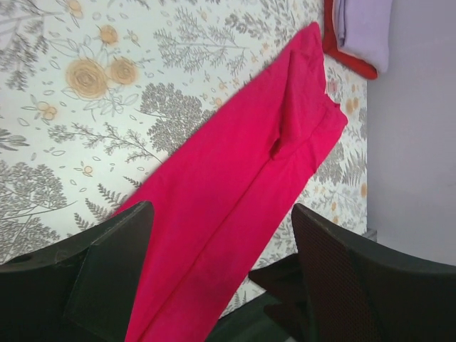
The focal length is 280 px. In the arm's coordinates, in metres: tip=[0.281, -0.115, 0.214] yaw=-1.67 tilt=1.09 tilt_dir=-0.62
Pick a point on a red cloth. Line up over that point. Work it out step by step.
Red cloth: pixel (222, 194)
Spot straight below the gripper: (92, 189)
Error right in the image ~ 0.180 m
Error up in the image ~ -0.012 m
Image right, in the arm's axes = (cos(yaw), sin(yaw)) = (cos(-1.67), sin(-1.67)) = (-0.099, -0.995)
Image up, in the arm's axes = (-sin(yaw), cos(yaw)) = (0.995, -0.099)
Move = error right * image right + error up * image up = 0.180 * (-0.099, -0.995) + (-0.012) * (0.995, -0.099) = (-0.030, -0.178) m
Goal = tip + move = (0.281, -0.115) + (-0.030, -0.178) = (0.251, -0.293) m
Length of the move = sqrt((-0.030)**2 + (-0.178)**2) = 0.181 m
Lined up already (within 0.02 m)? 0.181 >= 0.02, so no
